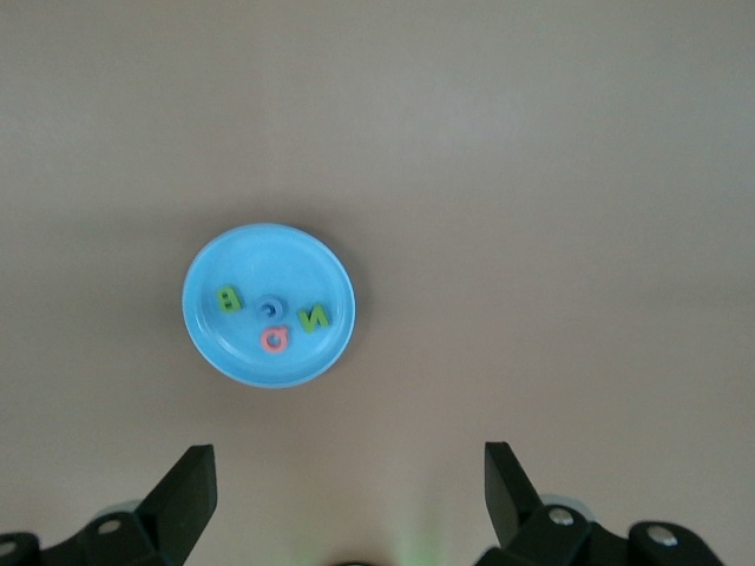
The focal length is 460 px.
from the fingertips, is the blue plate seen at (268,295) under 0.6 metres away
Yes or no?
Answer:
yes
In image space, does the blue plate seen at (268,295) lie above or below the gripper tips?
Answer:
above
